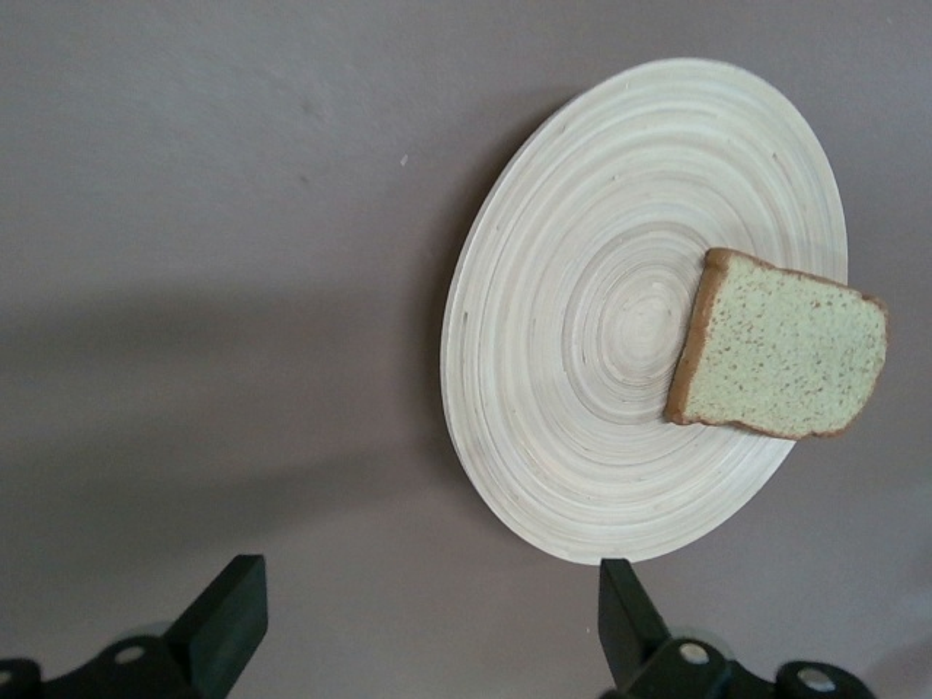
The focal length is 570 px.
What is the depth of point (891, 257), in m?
0.456
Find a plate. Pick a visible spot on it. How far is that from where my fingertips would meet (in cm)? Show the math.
Where the fingertips would meet: at (435, 569), depth ~ 16.4 cm
Plate: at (680, 159), depth ~ 32.4 cm
Forward = object depth - fingertip depth = 32.4 - 16.4 = 16.0 cm
Right of the fingertips ~ 13.2 cm
Down from the fingertips ~ -17.6 cm
Distance = sqrt(forward**2 + right**2 + down**2) = sqrt(16.0**2 + 13.2**2 + (-17.6)**2) = 27.2 cm
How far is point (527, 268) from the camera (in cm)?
30.0
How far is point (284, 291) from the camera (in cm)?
27.2
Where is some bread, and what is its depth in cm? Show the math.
Position in the image: (784, 350)
Edge pixels: (762, 431), (804, 272)
Apparent size = sqrt((804 - 762)**2 + (431 - 272)**2) = 164 px
True size ~ 10.7 cm
Depth = focal length * true size / apparent size = 570 * 10.7 / 164 = 37.2 cm
